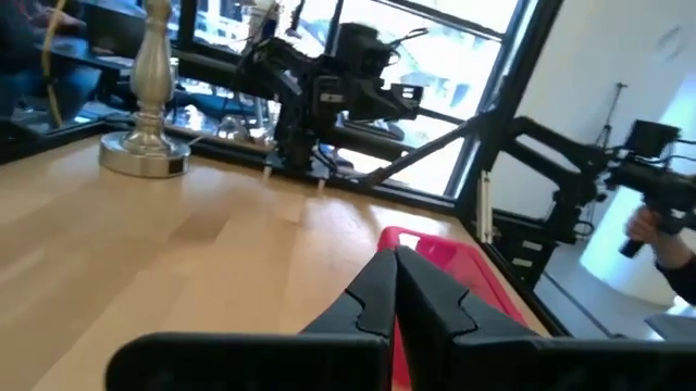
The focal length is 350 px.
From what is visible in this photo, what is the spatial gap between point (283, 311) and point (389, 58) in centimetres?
40.3

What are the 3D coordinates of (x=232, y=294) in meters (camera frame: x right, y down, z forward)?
(-0.118, 0.094, 0.347)

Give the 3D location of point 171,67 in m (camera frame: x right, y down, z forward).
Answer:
(-0.277, -0.204, 0.539)

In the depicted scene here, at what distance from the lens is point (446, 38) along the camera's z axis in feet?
9.438

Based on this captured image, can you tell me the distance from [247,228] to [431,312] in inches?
17.33

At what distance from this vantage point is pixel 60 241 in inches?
13.71

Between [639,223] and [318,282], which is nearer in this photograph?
[318,282]

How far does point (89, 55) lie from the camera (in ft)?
7.040

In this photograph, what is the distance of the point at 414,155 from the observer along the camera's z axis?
708 millimetres

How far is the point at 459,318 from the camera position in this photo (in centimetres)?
6.2

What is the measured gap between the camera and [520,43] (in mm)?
639

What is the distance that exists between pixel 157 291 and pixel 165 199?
0.666ft

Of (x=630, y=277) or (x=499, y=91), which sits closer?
(x=499, y=91)

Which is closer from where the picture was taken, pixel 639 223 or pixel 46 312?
pixel 46 312

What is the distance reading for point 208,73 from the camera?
1013mm

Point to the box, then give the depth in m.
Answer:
[462, 266], 0.450 m

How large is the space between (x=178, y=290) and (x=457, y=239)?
1.581 feet

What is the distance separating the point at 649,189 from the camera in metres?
0.623
